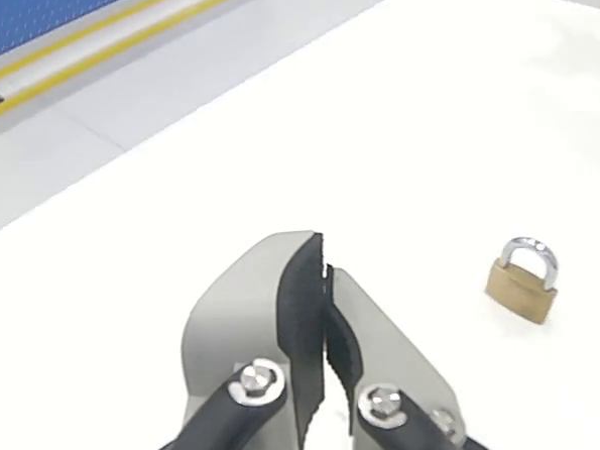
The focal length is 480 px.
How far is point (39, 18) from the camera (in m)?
1.806
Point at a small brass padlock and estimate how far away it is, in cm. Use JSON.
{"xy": [510, 285], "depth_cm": 32.1}
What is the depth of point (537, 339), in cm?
31.9
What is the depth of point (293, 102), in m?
0.520
